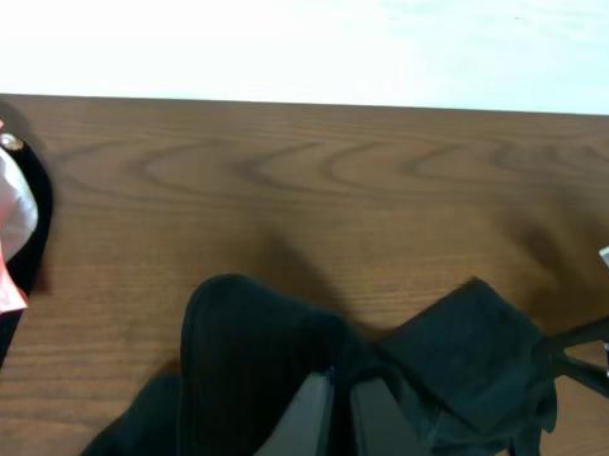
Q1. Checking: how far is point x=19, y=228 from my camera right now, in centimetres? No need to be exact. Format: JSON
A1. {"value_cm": 36}

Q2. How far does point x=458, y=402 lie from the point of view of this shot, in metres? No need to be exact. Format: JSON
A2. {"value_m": 0.36}

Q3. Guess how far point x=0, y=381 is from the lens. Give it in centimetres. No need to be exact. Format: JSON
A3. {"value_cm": 34}

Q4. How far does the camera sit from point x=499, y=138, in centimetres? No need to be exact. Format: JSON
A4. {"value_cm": 56}

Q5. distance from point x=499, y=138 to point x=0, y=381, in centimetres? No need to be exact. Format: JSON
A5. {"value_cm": 61}

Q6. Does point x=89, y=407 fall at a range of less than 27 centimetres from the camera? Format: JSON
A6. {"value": false}

